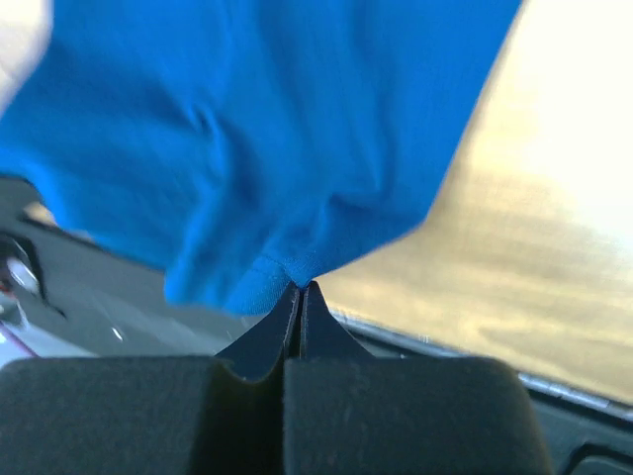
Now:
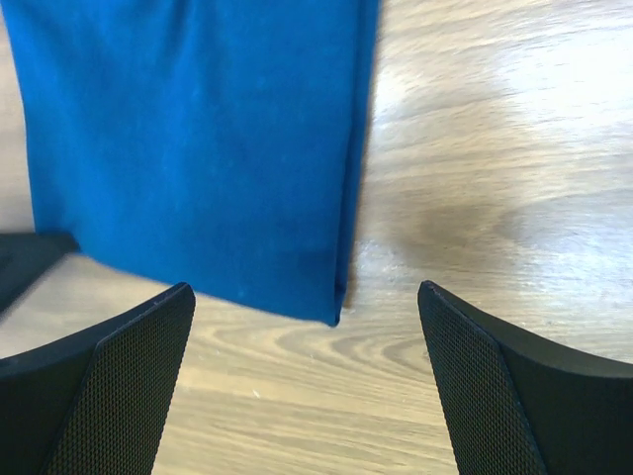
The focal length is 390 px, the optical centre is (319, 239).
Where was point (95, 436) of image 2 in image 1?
on the gripper
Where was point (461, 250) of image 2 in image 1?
out of view
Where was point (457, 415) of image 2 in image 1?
on the gripper
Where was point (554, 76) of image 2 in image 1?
out of view
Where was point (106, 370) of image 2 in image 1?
on the gripper
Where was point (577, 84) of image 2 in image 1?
out of view
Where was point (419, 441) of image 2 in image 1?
out of view
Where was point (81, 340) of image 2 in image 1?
on the gripper
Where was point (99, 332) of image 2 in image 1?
on the gripper
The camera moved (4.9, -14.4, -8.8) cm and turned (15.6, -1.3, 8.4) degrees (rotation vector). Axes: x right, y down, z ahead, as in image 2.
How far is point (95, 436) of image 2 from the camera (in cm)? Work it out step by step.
In image 1: it moves with the camera, so can't triangulate
Depth ≈ 8.4 cm
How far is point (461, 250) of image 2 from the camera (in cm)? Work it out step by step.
In image 1: out of view, so can't triangulate
Depth ≈ 18.1 cm
